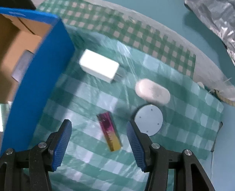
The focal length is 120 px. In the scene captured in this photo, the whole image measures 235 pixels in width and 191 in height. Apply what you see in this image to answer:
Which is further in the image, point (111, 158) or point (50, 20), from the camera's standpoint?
point (111, 158)

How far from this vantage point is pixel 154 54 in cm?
61.9

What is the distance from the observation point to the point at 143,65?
0.240 metres

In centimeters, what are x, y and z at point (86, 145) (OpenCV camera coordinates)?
(-5.9, 9.9, 21.5)

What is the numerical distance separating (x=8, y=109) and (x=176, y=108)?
0.371 metres

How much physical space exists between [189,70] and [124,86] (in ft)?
1.975

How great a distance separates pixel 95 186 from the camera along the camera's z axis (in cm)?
20.8

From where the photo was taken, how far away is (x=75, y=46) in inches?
8.77

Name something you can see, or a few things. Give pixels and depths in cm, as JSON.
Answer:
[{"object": "checked tablecloth", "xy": [84, 156], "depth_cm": 21.2}]

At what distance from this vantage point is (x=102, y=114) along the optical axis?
8.35 inches

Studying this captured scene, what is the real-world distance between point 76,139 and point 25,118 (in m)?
0.108

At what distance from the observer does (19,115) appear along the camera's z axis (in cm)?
12.3

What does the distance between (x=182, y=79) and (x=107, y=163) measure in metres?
0.249

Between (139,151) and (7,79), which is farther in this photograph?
(7,79)

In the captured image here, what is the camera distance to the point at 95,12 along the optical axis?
57.1cm

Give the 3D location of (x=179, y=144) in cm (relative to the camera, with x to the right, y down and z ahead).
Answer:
(15.5, 11.6, 24.0)

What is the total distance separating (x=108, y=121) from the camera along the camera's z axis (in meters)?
0.213

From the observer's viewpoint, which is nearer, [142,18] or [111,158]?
[111,158]
